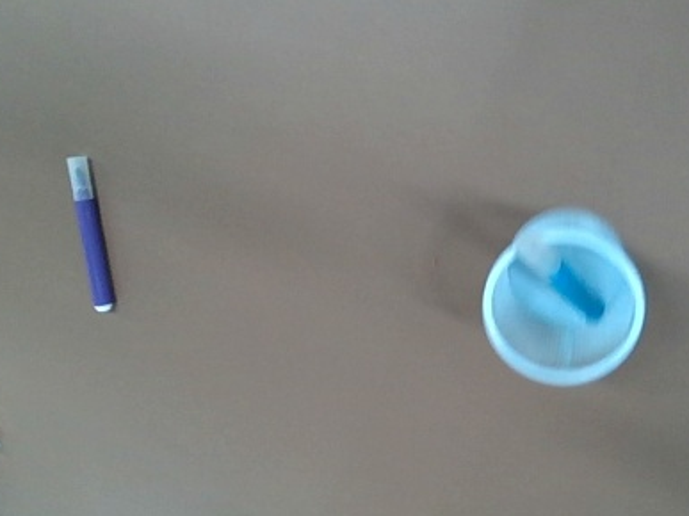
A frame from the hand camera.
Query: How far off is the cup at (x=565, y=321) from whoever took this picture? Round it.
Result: That's 48 centimeters.
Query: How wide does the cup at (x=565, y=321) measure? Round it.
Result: 9 centimeters wide.
